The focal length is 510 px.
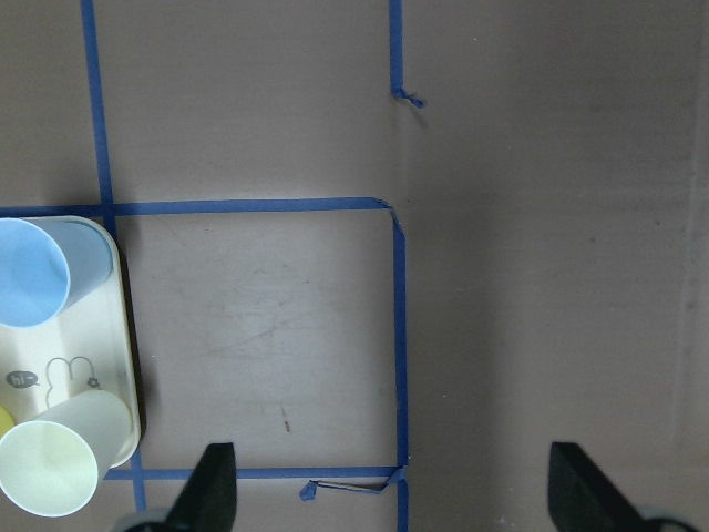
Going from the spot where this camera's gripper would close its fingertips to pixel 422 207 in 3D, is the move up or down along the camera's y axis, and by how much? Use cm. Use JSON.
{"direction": "up", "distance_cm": 10.7}

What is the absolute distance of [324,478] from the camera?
46.3 centimetres

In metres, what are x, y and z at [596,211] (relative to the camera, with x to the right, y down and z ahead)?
(0.195, -0.047, 0.419)

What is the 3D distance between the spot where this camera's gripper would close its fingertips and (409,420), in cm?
30.4

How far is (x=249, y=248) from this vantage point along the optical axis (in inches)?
16.88

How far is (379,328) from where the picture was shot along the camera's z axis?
1.440 ft

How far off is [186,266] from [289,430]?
0.169 m

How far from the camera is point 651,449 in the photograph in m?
0.454

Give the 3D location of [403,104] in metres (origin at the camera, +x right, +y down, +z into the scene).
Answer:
(0.037, -0.130, 0.408)

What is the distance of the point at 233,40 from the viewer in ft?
1.315

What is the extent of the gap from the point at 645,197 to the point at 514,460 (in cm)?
25.0

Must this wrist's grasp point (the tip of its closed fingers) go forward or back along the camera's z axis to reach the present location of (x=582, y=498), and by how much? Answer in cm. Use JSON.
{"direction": "back", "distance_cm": 3.6}

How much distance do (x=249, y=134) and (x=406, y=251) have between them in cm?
15.8

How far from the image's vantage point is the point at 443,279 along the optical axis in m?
0.431

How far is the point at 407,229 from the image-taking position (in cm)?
42.4

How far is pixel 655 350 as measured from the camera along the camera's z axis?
439mm

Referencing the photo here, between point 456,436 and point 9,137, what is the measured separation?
45.2 centimetres

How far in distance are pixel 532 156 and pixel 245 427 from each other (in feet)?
1.101

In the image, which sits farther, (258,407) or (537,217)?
(258,407)

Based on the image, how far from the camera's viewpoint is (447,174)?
416 millimetres

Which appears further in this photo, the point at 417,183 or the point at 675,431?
the point at 675,431

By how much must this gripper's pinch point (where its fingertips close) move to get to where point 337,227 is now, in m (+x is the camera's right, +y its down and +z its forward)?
(-0.029, -0.091, 0.264)

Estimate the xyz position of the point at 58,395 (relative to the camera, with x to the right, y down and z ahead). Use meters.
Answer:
(-0.266, 0.113, 0.455)

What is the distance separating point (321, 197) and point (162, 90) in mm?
152
